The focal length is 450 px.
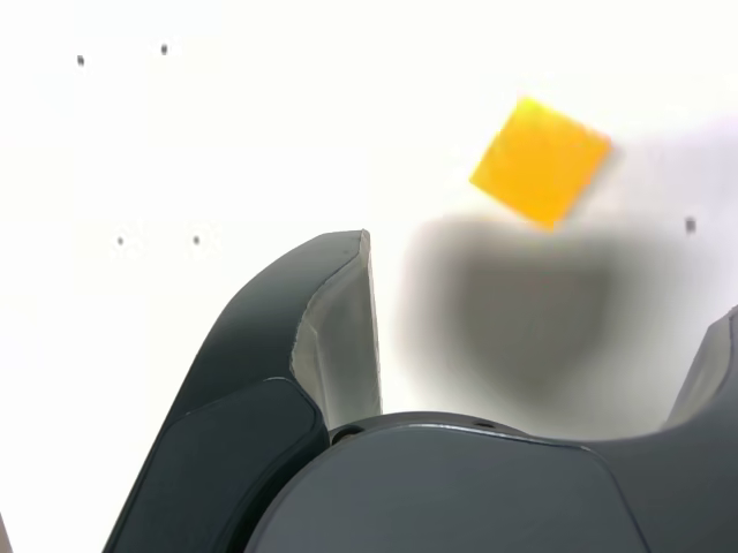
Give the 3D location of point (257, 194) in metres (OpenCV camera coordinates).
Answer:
(-0.061, -0.047, 0.256)

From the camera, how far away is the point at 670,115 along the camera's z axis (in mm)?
194

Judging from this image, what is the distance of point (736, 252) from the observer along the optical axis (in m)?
0.202

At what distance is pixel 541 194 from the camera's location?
0.178m

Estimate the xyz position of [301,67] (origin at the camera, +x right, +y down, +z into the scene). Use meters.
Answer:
(-0.033, -0.107, 0.229)

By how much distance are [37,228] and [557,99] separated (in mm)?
333

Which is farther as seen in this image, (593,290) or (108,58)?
(108,58)

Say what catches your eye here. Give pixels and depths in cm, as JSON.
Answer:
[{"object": "yellow cube", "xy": [540, 163], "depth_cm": 17.6}]

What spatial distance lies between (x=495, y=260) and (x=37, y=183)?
0.971 feet

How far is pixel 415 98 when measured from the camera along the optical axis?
0.219 metres

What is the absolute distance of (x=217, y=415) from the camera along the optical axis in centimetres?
7.0

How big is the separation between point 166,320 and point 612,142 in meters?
0.278

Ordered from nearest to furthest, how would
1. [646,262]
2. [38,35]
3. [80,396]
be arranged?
[646,262]
[38,35]
[80,396]

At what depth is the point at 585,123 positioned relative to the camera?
203mm

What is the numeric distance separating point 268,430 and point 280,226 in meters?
0.201

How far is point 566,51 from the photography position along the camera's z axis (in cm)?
19.7

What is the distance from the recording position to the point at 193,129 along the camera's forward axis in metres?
0.255

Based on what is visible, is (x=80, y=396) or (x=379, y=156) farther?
(x=80, y=396)
